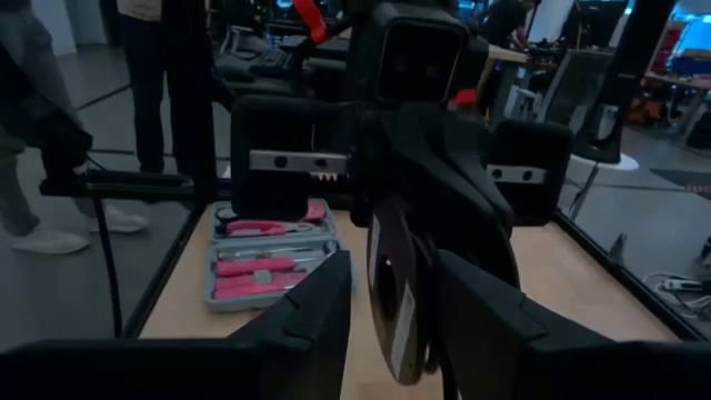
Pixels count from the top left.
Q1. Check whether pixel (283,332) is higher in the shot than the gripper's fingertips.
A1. no

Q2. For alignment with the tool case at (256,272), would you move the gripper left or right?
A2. left

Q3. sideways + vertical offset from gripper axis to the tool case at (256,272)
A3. left by 15.7 centimeters; down by 21.7 centimeters

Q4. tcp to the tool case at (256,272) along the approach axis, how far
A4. 34.7 centimeters

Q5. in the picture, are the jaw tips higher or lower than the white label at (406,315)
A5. higher

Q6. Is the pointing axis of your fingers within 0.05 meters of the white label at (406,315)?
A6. yes

